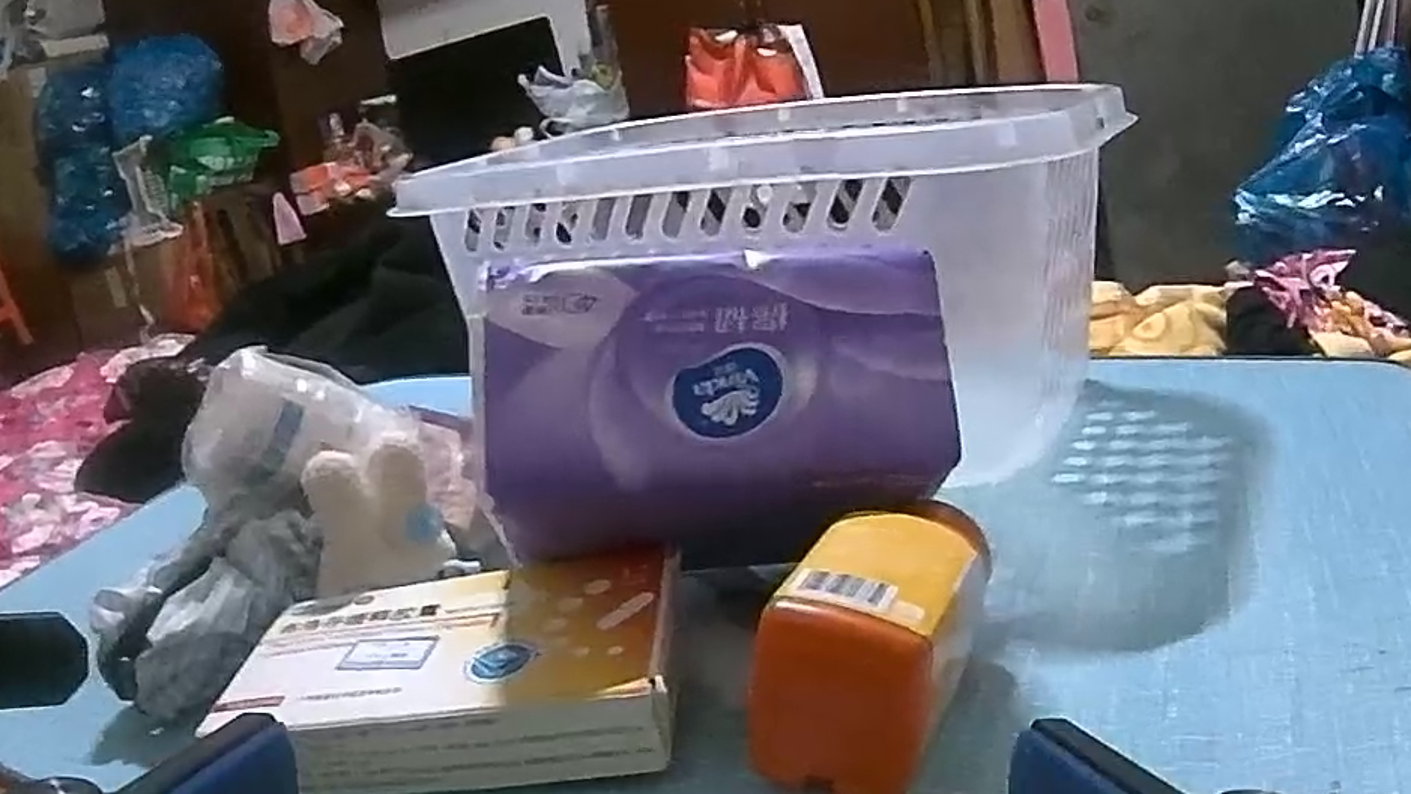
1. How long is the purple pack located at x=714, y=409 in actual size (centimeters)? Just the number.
11.7
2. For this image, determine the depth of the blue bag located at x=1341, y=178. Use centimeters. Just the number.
139.7
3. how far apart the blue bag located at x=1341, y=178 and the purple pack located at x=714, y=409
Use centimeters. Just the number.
155.8
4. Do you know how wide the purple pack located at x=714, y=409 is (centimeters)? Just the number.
8.3
